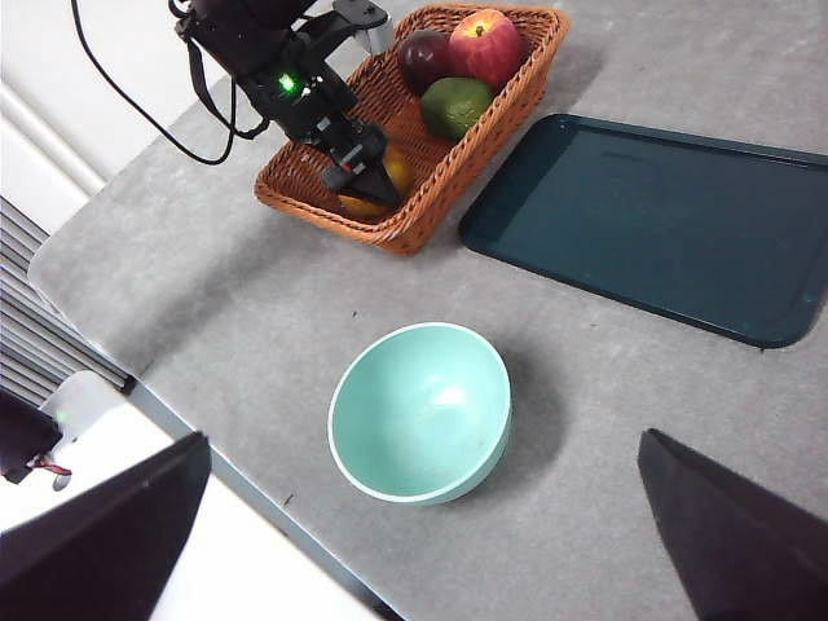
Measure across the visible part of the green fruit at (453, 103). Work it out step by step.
True span ≈ 6.2 cm
Edges: (429, 131), (476, 79)
Span in pixels = sqrt((476 - 429)^2 + (131 - 79)^2) = 70 px
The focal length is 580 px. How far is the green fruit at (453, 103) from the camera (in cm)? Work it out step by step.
Depth = focal length * true span / span in pixels = 580 * 6.2 / 70 = 51.4 cm
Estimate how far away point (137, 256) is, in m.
0.655
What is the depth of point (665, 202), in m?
0.449
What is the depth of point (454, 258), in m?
0.495
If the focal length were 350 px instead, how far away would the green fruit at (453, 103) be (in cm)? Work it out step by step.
Depth = focal length * true span / span in pixels = 350 * 6.2 / 70 = 31.0 cm
